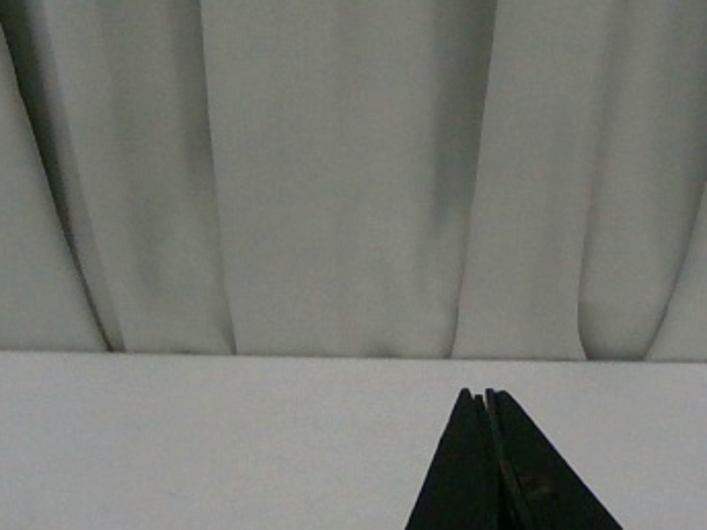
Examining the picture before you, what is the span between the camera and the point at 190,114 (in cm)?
42.9

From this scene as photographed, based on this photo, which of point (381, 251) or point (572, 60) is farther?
point (381, 251)

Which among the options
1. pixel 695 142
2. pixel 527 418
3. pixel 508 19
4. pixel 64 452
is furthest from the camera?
pixel 64 452

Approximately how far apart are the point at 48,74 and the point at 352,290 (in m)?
0.207

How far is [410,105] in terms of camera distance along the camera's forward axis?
16.14 inches

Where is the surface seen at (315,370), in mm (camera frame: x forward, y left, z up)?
(538, 24, -68)

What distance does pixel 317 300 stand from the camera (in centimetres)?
50.2

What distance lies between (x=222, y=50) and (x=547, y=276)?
0.732 feet

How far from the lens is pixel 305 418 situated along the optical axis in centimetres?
50.4

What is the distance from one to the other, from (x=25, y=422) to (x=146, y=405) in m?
0.072

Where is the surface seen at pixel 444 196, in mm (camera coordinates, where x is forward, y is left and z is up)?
(450, -51, 38)

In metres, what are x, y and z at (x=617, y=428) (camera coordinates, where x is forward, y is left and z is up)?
(0.490, -0.159, -0.098)

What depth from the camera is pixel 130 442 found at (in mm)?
493

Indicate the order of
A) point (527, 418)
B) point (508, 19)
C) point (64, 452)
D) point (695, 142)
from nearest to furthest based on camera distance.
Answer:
point (527, 418)
point (508, 19)
point (695, 142)
point (64, 452)

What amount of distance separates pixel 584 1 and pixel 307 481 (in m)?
0.292

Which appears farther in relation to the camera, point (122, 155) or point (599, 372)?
point (599, 372)

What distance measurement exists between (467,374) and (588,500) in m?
0.460

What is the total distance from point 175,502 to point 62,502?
0.062 m

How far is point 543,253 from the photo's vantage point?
45.9cm

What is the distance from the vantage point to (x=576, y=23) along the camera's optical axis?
364 mm

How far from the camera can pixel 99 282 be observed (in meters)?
0.516

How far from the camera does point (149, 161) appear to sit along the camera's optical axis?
0.446 meters

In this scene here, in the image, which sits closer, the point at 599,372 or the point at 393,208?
the point at 393,208
